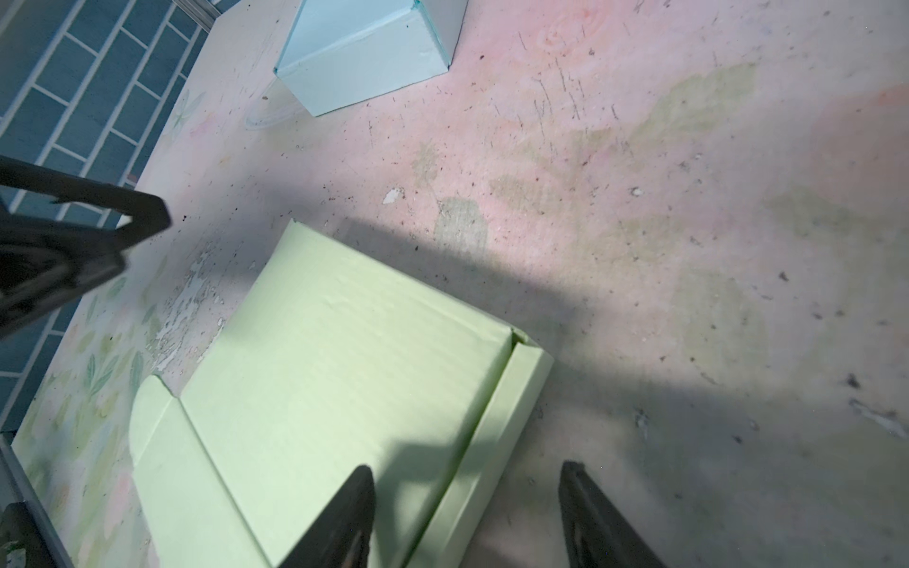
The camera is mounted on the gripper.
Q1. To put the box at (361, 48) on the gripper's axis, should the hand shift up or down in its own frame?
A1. up

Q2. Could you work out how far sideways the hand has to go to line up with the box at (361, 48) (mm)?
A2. 68 mm to the left

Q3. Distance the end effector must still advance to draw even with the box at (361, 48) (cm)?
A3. 21.5 cm

